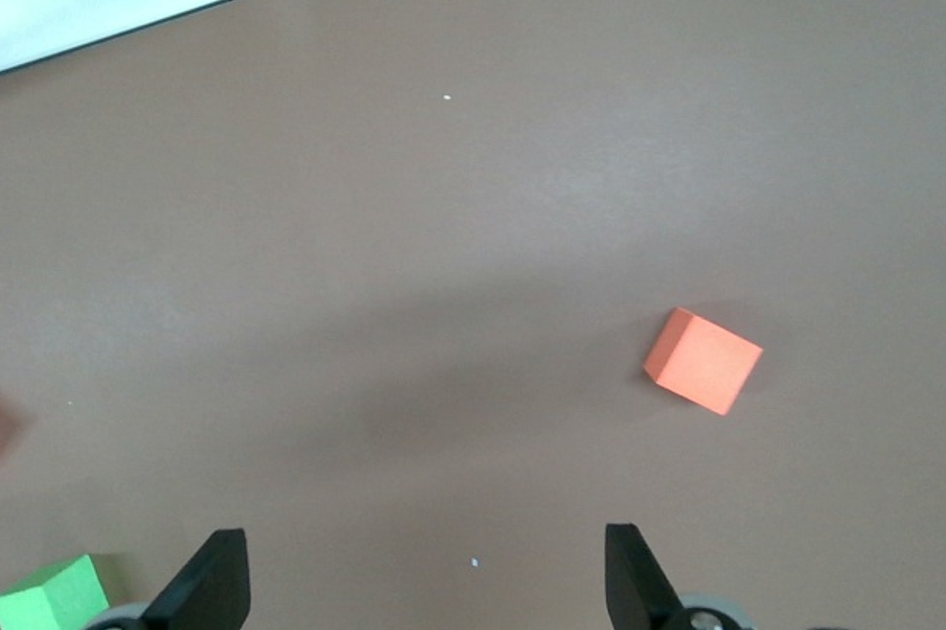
Tell me the gap between the fingertips and the orange cube at column 702, row 361. Answer: roughly 37.3 centimetres
